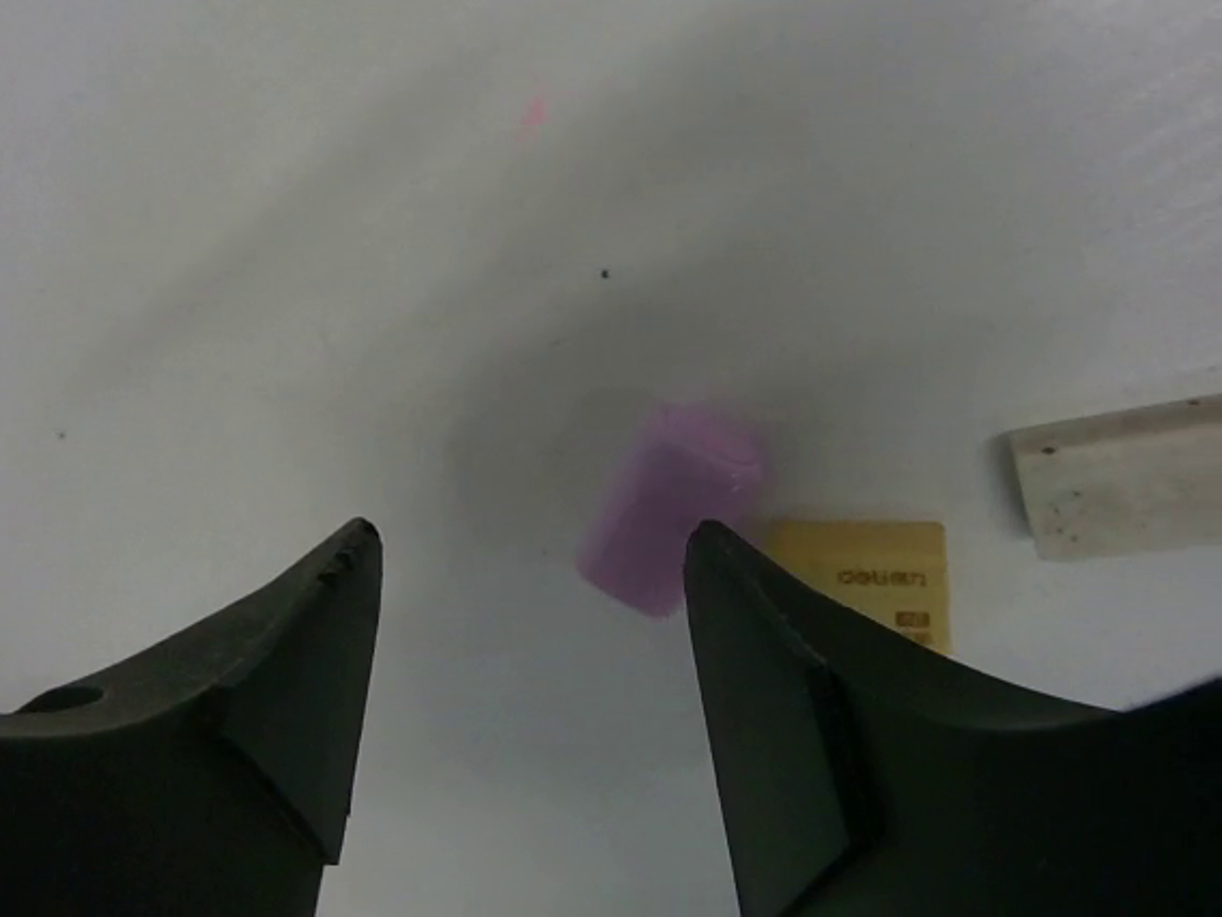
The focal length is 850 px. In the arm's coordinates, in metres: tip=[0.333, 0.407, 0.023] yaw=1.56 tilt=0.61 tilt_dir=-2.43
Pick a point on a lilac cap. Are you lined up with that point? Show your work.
Lilac cap: at (693, 470)
Going straight down, the gripper lands at: (600, 463)
Offset right in the picture ≈ 0.022 m
Offset up in the picture ≈ 0.007 m
Picture right, in the arm's axes = (cos(yaw), sin(yaw)) = (cos(1.56), sin(1.56)) = (0.011, 1.000)
Picture up, in the arm's axes = (-sin(yaw), cos(yaw)) = (-1.000, 0.011)
Move = offset right × picture right + offset up × picture up = 0.022 × (0.011, 1.000) + 0.007 × (-1.000, 0.011) = (-0.007, 0.022) m
Goal = tip + move = (0.333, 0.407) + (-0.007, 0.022) = (0.326, 0.429) m
Length of the move = √((-0.007)² + 0.022²) = 0.023 m
Lined up (within 0.02 m)? 0.023 ≥ 0.02, so no
